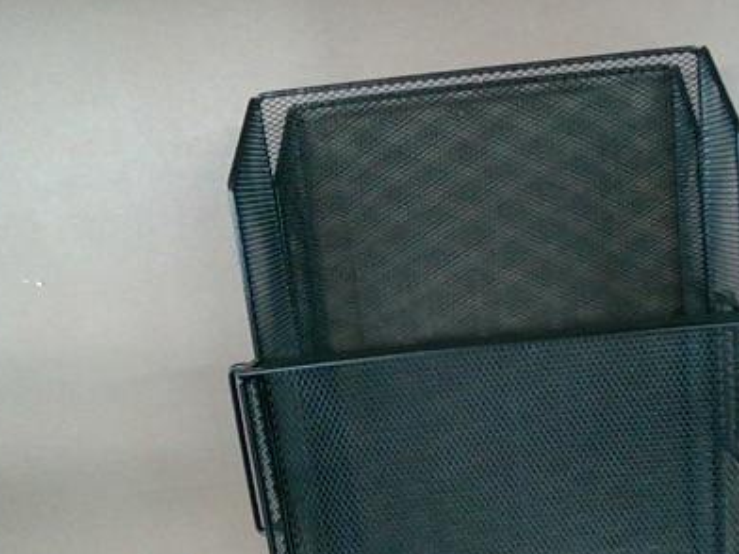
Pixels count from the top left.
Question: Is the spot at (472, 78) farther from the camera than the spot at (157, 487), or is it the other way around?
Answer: the spot at (157, 487)

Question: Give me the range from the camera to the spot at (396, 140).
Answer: about 46.6cm

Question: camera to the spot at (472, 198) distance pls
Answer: about 46.3cm

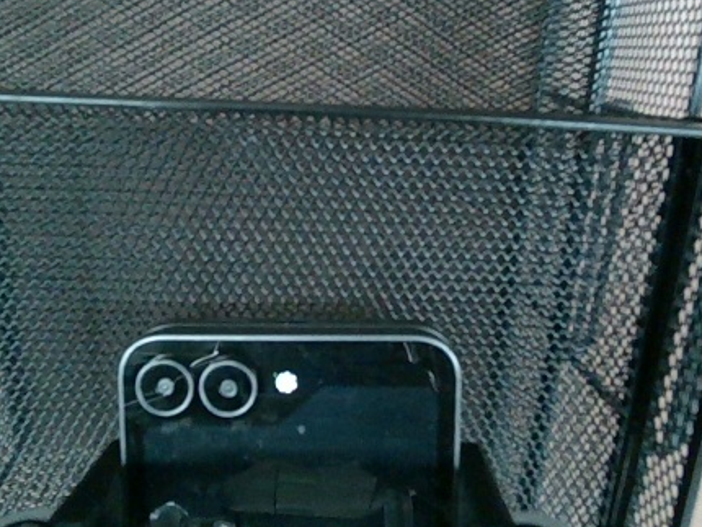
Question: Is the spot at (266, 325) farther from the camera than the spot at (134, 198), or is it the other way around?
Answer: the spot at (134, 198)

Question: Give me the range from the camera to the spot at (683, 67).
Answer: about 15.4cm

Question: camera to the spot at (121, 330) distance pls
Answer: about 28.9cm

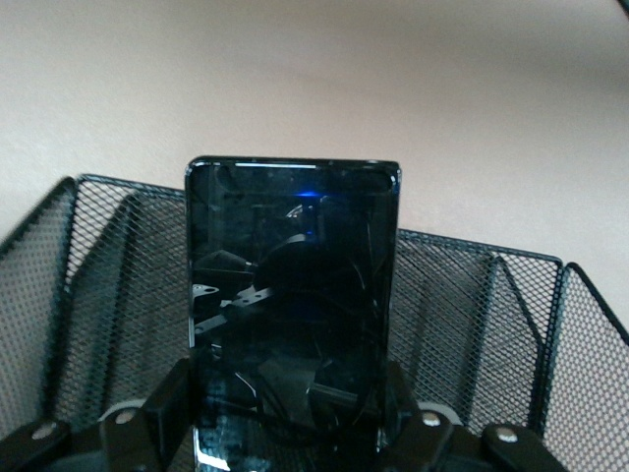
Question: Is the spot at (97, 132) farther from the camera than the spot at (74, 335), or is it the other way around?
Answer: the spot at (97, 132)

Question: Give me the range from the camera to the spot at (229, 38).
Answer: about 23.6cm

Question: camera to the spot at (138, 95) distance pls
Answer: about 22.7cm

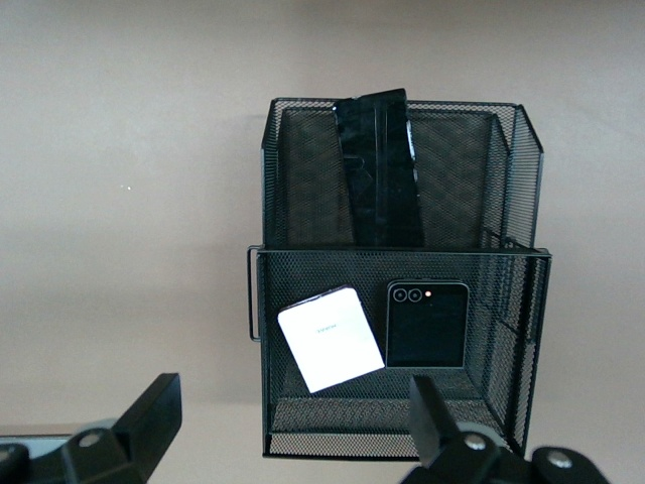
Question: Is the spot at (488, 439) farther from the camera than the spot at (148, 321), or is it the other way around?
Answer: the spot at (148, 321)

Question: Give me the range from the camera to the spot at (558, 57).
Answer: about 43.2cm

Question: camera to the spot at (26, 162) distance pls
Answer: about 46.3cm

